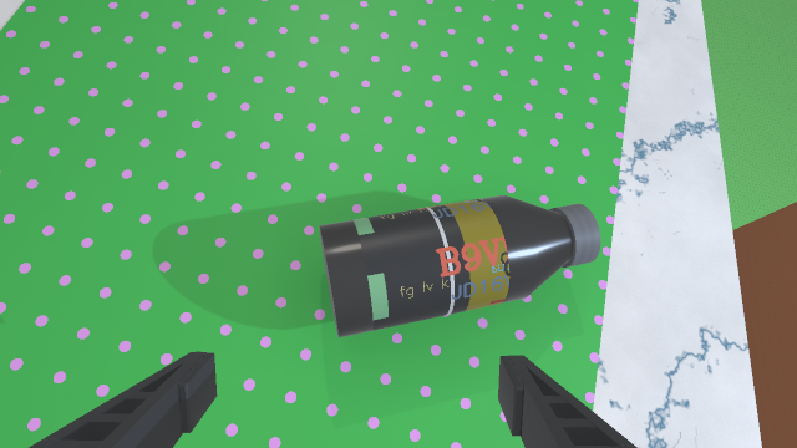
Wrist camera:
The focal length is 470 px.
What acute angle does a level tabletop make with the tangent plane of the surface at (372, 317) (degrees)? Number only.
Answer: 62
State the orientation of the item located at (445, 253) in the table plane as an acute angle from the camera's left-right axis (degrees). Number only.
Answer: 13
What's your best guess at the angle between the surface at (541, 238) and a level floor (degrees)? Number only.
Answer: 28
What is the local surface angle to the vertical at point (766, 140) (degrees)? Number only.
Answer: 90
